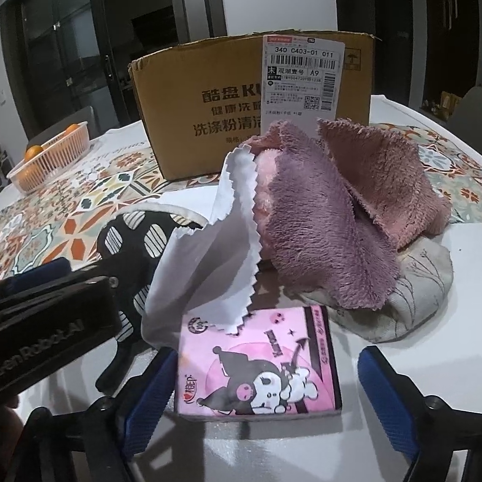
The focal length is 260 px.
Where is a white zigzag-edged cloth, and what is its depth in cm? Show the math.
Position in the image: (221, 256)
Opposite edges: (171, 237), (257, 267)
Span in pixels = sqrt((257 - 171)**2 + (267 - 237)**2) = 91 px
Actual span ~ 4.1 cm
Depth = focal length * actual span / span in pixels = 260 * 4.1 / 91 = 11.7 cm
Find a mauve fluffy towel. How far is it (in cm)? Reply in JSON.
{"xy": [339, 223], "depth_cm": 11.0}
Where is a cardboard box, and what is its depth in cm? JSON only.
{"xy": [251, 109], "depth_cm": 21.0}
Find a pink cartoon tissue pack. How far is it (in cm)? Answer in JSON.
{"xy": [259, 362], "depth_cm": 10.4}
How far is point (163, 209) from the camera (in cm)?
13.6
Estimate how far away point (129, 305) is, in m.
0.131
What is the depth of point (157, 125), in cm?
21.2
